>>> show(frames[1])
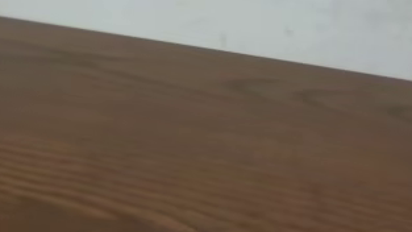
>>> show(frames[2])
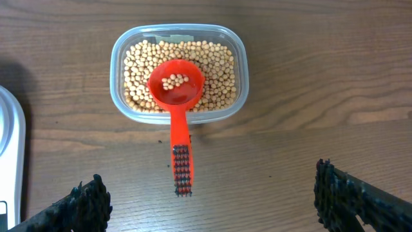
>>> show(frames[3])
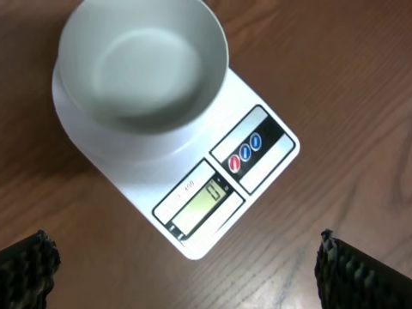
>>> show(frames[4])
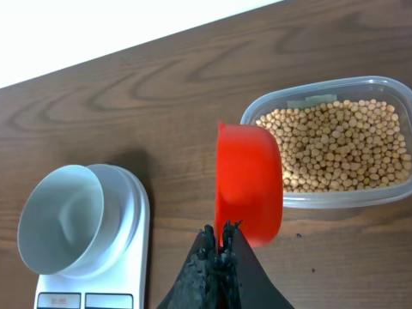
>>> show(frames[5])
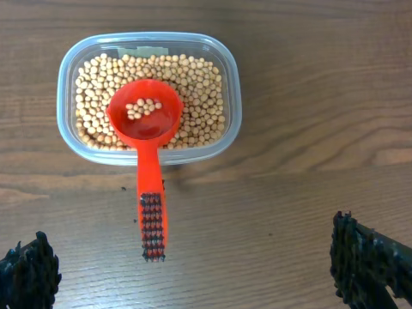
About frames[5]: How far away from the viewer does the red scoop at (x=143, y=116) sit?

10.4 inches

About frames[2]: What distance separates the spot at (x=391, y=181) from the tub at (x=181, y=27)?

14.9 inches

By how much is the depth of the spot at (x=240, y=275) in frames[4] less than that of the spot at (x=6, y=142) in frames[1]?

12.6 inches

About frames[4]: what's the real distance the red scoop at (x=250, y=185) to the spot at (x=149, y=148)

12.3 inches

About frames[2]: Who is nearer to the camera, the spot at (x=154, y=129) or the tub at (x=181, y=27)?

the tub at (x=181, y=27)

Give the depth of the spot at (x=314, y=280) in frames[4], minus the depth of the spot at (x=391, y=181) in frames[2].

-1.6 inches

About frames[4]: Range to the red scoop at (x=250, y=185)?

4.4 inches

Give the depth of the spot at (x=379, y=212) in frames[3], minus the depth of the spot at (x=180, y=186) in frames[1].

-2.8 inches

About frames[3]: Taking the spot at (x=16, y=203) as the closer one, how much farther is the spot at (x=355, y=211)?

1.5 inches

